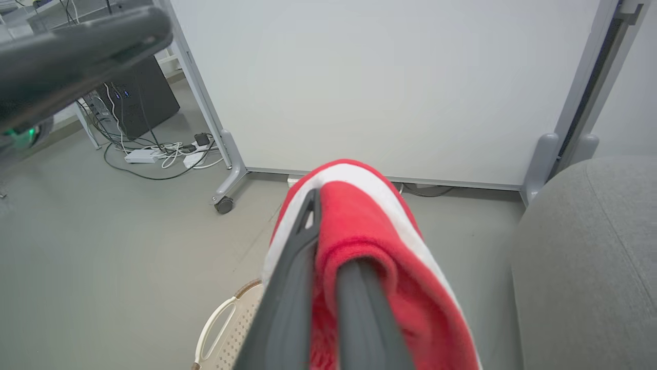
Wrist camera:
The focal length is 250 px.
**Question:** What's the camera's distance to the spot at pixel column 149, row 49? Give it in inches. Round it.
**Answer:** 4 in.

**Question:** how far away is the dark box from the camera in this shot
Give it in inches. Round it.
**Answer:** 64 in.

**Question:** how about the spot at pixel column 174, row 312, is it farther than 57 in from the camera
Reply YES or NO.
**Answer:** NO.

